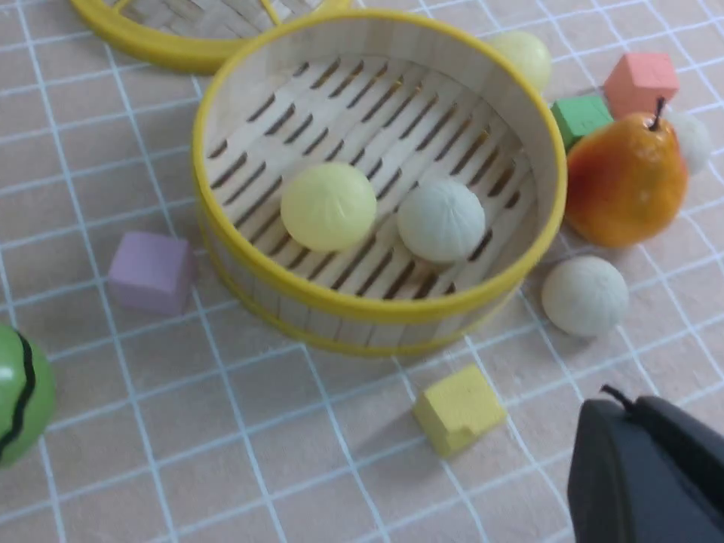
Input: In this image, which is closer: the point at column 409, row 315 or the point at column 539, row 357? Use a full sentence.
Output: When the point at column 409, row 315 and the point at column 539, row 357 are compared by distance to the camera, the closer is the point at column 409, row 315.
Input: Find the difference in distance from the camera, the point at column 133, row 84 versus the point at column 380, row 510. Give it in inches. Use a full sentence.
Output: With the point at column 380, row 510 set to zero depth, the point at column 133, row 84 sits at 4.4 inches.
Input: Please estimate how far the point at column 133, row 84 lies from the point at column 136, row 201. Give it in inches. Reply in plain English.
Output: Straight-line distance, the point at column 133, row 84 to the point at column 136, row 201: 3.8 inches.
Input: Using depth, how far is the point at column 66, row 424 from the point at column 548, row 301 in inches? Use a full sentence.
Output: As the crow flies, the point at column 66, row 424 to the point at column 548, row 301 is 11.1 inches.
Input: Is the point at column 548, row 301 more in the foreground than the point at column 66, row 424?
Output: no
